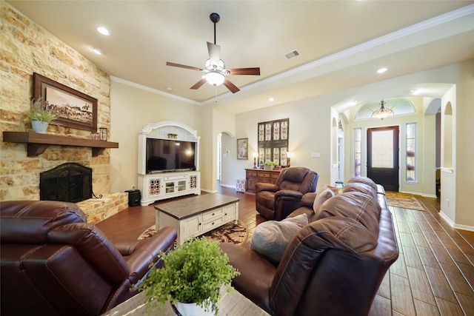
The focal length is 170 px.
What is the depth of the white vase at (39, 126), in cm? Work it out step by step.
Edges: (31, 123), (48, 123)
True span ≈ 25.8 cm
Span in the image = 48 − 31 = 17 px
Distance = focal length × true span ÷ span in the image = 170 × 25.8 ÷ 17 = 258.0 cm
